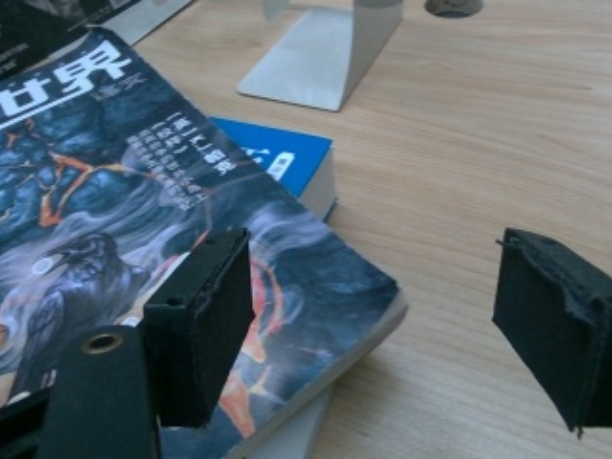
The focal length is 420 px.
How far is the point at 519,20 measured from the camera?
312 millimetres

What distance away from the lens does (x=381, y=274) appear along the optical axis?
0.441 ft

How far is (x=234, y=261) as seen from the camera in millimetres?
77

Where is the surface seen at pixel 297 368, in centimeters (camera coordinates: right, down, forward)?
(-0.2, 4.0, 12.0)

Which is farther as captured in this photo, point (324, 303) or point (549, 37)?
point (549, 37)

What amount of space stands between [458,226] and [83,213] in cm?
16.7

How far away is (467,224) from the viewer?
203 mm

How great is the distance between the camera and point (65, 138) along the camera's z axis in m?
0.206

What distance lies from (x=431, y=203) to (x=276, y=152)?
8.5 centimetres

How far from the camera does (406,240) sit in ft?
0.668

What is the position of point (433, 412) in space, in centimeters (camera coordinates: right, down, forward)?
(4.9, 7.0, 15.5)

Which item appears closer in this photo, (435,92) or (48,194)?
(48,194)

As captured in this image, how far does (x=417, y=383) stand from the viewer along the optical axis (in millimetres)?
162

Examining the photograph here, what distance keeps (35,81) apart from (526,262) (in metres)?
0.274

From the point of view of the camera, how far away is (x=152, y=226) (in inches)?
6.37

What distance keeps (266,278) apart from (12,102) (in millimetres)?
191

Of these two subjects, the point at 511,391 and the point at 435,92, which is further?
the point at 435,92

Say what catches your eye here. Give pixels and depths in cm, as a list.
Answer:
- cover [127, 192]: 17.6 cm
